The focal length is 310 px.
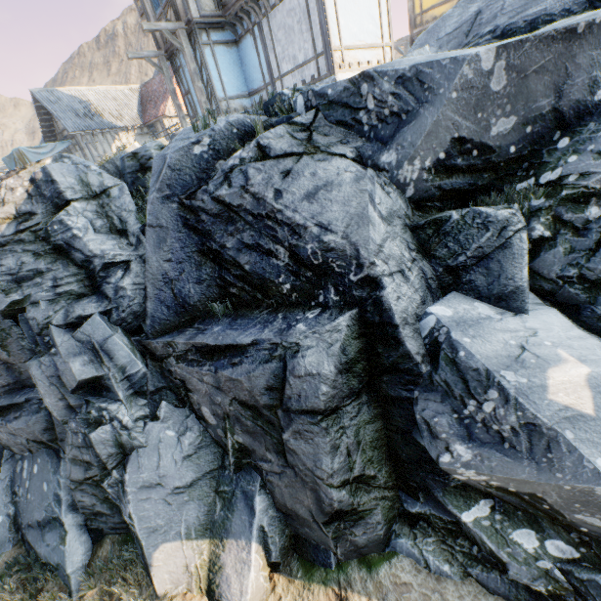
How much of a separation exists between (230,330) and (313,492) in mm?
3121

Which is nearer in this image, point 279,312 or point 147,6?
point 279,312

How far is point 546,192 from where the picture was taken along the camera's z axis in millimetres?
5112

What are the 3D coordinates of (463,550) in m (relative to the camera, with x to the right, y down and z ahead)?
(2.98, 4.58, 5.63)

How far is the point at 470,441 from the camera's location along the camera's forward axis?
4613 millimetres

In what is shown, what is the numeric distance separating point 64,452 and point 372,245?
331 inches

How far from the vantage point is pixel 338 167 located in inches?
207

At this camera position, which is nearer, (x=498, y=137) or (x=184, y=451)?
(x=498, y=137)

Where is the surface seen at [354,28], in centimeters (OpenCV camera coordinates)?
(165, -832, 971)

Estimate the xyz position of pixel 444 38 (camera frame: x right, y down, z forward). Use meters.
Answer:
(3.13, -5.70, 6.88)

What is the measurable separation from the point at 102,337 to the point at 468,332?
6744mm

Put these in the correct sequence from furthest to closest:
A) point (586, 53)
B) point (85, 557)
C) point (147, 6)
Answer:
point (147, 6) > point (85, 557) > point (586, 53)

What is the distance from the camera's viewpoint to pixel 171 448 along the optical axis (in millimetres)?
6394

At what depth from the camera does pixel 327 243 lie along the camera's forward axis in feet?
16.2

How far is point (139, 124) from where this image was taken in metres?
23.6

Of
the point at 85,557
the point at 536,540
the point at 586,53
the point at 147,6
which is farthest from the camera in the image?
the point at 147,6

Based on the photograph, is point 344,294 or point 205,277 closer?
point 344,294

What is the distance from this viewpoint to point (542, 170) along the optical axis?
5.18 m

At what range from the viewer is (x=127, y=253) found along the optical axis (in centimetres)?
677

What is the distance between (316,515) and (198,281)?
490 centimetres

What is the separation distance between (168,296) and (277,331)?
275cm

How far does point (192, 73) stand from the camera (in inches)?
466

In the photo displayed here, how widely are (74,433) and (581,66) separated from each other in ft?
35.6
